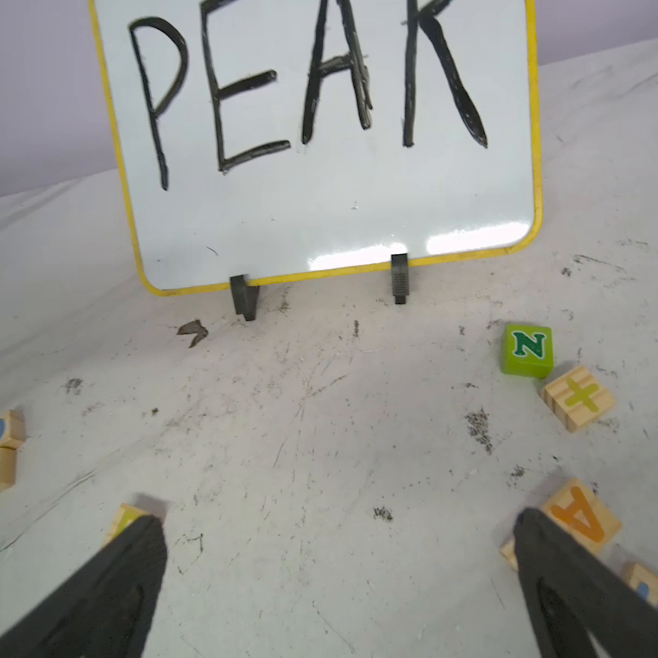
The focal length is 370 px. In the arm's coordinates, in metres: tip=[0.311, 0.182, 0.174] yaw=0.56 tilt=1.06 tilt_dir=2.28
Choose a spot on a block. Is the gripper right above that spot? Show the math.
Block: pixel (582, 515)
Going straight down, the gripper lands at: (401, 558)
Gap right in the picture ~ 0.103 m
Gap up in the picture ~ 0.019 m
Picture right, in the arm's axes = (cos(yaw), sin(yaw)) = (cos(0.56), sin(0.56)) = (0.847, 0.531)
Picture up, in the arm's axes = (-sin(yaw), cos(yaw)) = (-0.531, 0.847)
Move = gap right * picture right + gap up * picture up = 0.103 * (0.847, 0.531) + 0.019 * (-0.531, 0.847) = (0.077, 0.071) m
Goal = tip + move = (0.311, 0.182) + (0.077, 0.071) = (0.388, 0.253) m
Distance to move = sqrt(0.077**2 + 0.071**2) = 0.105 m
Lined up (within 0.02 m)? 0.105 >= 0.02, so no
